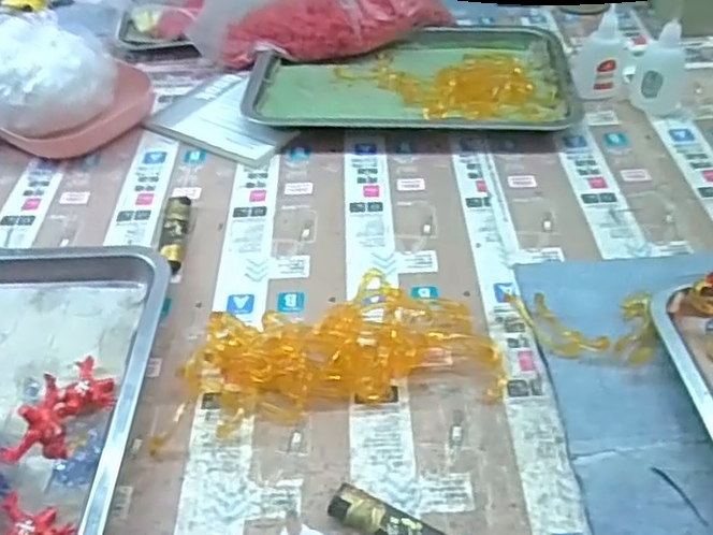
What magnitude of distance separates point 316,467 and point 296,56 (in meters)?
0.473

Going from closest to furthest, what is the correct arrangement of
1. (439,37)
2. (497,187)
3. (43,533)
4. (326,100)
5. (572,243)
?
1. (43,533)
2. (572,243)
3. (497,187)
4. (326,100)
5. (439,37)

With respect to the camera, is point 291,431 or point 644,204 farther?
point 644,204

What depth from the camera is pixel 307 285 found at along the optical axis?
521 mm

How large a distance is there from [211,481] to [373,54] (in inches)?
19.73

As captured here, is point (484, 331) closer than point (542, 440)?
No

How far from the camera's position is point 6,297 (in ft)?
1.690

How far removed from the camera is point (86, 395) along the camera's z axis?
0.436 metres

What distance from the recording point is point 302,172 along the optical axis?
0.620 m

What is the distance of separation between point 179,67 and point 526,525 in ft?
1.907

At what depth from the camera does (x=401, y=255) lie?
53.9 cm

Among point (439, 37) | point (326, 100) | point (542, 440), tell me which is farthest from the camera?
point (439, 37)

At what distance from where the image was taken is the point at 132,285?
1.709 feet

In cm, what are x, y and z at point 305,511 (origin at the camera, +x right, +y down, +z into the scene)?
(-2.8, 13.4, 39.4)

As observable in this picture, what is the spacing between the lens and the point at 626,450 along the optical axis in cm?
41.1

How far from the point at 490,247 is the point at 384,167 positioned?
0.434 feet

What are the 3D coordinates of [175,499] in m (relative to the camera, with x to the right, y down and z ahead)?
(-0.100, 0.128, 0.400)

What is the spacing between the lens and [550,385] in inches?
17.58

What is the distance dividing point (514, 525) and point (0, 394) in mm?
325

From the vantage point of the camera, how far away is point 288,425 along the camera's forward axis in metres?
0.432

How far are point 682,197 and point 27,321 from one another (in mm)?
503

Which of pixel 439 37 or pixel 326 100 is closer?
pixel 326 100

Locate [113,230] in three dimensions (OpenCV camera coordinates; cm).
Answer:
(-19.2, -2.9, 57.0)
